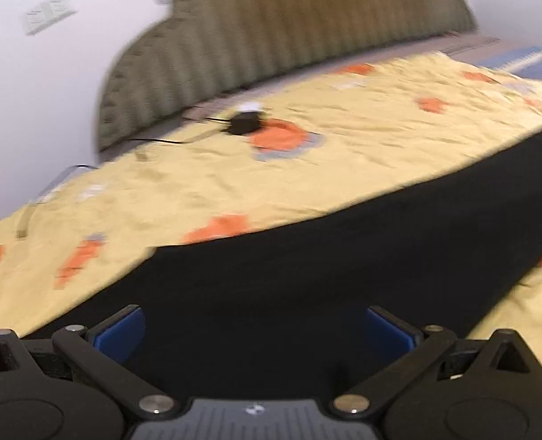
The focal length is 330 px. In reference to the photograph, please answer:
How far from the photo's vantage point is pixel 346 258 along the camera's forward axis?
0.777 ft

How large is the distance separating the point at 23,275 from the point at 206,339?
34.8cm

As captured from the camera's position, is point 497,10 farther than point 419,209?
Yes

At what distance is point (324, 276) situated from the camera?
0.230 meters

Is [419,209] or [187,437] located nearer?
[187,437]

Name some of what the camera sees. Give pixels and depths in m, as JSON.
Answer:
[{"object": "small black charger", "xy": [245, 123], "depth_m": 0.580}, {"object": "padded olive headboard", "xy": [286, 30], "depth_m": 1.066}, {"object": "black pants", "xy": [353, 257], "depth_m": 0.235}, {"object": "yellow bedspread", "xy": [175, 195], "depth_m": 0.436}]

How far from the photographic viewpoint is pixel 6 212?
913 millimetres

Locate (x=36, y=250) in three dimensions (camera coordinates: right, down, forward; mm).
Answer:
(-371, 45, 429)

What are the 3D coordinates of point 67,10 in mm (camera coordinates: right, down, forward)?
(-699, -743, 823)

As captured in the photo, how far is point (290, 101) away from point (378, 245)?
19.48 inches

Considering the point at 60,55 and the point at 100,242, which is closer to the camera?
the point at 100,242

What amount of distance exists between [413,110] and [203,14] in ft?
2.829

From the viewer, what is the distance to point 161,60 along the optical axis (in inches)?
37.90

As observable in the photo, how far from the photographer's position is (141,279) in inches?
11.14

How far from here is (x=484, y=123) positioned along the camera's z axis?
0.364 m

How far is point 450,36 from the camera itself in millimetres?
1270

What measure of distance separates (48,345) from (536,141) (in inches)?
18.33

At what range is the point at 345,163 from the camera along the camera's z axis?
38.7 centimetres
